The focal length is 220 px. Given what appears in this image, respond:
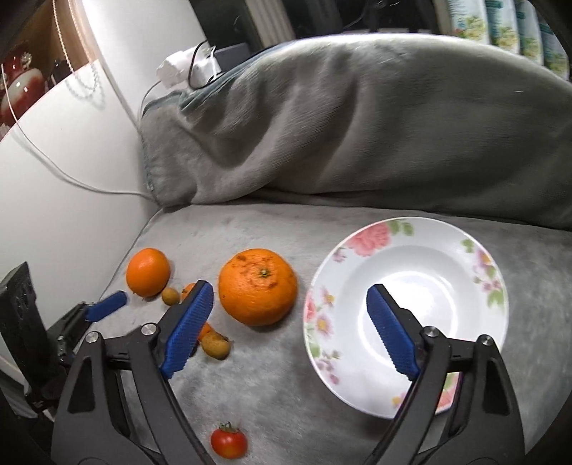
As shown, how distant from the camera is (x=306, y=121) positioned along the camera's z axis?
0.663ft

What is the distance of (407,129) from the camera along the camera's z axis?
166 millimetres

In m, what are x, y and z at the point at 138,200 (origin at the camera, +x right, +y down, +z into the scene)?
(-0.323, -0.055, 0.395)

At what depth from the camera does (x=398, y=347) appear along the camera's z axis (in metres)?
0.069

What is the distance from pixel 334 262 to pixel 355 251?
0.91 inches

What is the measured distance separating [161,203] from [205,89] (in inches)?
10.07

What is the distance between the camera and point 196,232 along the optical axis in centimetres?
33.3

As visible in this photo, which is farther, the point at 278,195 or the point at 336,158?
the point at 278,195

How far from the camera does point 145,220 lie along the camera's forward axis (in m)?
0.416

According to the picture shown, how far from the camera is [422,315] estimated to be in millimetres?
153

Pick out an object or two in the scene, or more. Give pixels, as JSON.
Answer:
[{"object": "cherry tomato", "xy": [228, 443]}]

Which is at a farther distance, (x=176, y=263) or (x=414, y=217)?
(x=176, y=263)

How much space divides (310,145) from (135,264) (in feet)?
0.907

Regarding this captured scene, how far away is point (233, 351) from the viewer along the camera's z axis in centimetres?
18.9

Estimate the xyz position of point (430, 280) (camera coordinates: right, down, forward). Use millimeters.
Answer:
(131, 51, 167)

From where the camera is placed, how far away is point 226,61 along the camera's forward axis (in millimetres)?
255

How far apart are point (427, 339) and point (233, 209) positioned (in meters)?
0.315

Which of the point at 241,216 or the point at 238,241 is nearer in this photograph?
the point at 238,241
